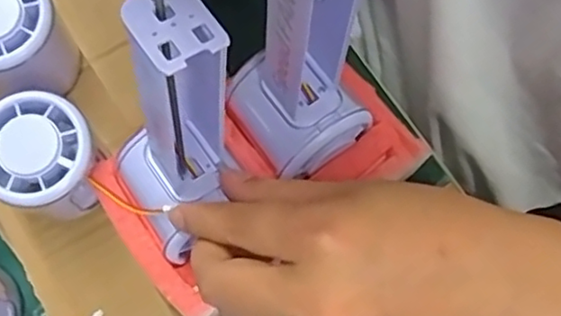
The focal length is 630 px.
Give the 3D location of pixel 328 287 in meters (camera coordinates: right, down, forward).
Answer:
(0.017, 0.046, 0.219)

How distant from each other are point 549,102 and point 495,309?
0.138 m

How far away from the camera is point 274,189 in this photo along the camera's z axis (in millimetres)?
270

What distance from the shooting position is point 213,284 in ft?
0.809

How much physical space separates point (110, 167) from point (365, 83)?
141mm

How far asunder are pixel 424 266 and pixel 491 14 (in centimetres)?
17.4

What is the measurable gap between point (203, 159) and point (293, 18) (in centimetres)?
8.5

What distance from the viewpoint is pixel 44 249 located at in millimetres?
349

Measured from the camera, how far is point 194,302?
296 millimetres

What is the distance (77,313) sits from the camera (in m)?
0.336

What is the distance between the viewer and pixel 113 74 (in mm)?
387

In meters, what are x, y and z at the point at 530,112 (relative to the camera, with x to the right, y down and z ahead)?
(0.145, -0.025, 0.372)

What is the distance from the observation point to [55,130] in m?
0.309

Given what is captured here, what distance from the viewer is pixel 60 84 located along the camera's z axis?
14.84 inches

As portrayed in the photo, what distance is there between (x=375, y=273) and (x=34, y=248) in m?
0.215

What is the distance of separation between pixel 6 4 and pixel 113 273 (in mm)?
151

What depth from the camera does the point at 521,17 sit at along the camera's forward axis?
32.8cm

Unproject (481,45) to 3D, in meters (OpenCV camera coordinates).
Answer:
(0.114, -0.063, 0.367)
